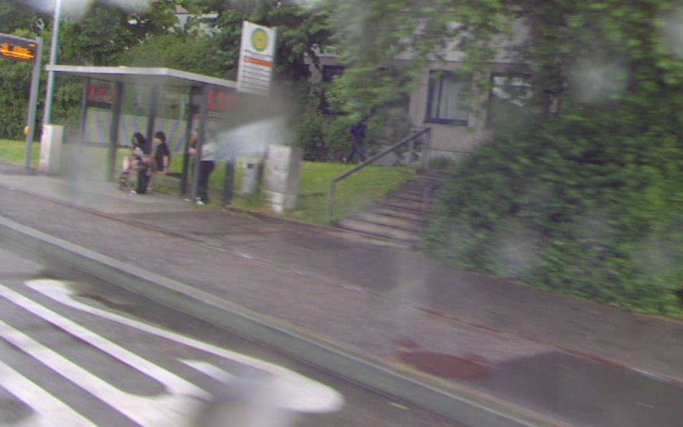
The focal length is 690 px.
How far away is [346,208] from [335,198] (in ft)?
1.93

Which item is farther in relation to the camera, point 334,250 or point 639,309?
point 334,250

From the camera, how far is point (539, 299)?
333 inches

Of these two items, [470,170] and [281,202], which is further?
[281,202]

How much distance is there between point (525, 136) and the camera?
31.8 feet

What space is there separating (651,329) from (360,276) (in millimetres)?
3618

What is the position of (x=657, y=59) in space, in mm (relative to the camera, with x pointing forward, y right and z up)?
(8207, 3964, 1853)

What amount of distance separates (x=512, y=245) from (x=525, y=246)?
0.19 metres

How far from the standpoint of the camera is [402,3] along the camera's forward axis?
8.02 m

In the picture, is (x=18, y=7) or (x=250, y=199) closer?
(x=250, y=199)

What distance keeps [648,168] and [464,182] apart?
116 inches

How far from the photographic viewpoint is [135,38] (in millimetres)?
28082

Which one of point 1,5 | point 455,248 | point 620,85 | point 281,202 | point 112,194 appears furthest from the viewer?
point 1,5

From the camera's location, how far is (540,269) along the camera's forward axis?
9.36 metres

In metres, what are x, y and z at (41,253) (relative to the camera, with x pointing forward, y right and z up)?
(8.45, -3.38, -0.42)

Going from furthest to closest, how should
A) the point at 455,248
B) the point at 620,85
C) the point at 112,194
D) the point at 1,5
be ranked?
the point at 1,5 → the point at 112,194 → the point at 455,248 → the point at 620,85

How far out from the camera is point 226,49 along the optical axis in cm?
2424

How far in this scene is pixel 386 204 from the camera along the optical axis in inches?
499

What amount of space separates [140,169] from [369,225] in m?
5.97

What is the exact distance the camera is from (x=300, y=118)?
73.8 feet

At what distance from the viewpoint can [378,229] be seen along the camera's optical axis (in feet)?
38.9

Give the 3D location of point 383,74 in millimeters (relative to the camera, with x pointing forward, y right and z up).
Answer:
(10222, 643, 1982)

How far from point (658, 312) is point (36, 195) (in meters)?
10.5
